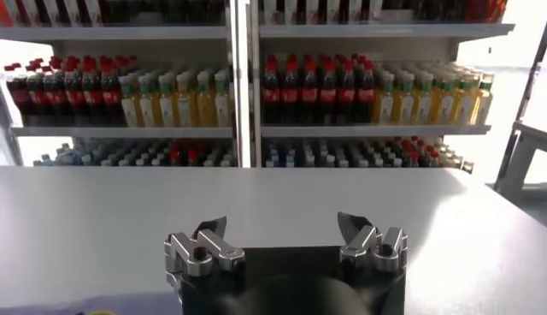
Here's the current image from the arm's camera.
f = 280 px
**Question:** Is the spot at pixel (x=101, y=21) more distant from the camera than 70 cm? Return a boolean.
**Answer:** True

**Question:** Can you tell how far the spot at pixel (x=327, y=29) is from the camera, in centimeters? Number only.
**Answer:** 97.0

**Question:** What's the depth of the spot at pixel (x=77, y=280) in this frame, in centimeters? Number only.
**Answer:** 31.0

**Question:** the spot at pixel (x=114, y=175) vs the spot at pixel (x=408, y=279), which is further away
**Answer:** spot at pixel (x=114, y=175)

**Question:** If you stretched a string from the spot at pixel (x=408, y=279) straight to the spot at pixel (x=114, y=175), how long would it be, in centimeters? Number only.
**Answer:** 52.9

**Question:** How far is the spot at pixel (x=504, y=175) from me, looking through this camera, in centimeters? Number only.
**Answer:** 100.9

**Question:** At what distance from the camera does the spot at pixel (x=178, y=171) appear, in centimeters? Number only.
**Answer:** 56.4

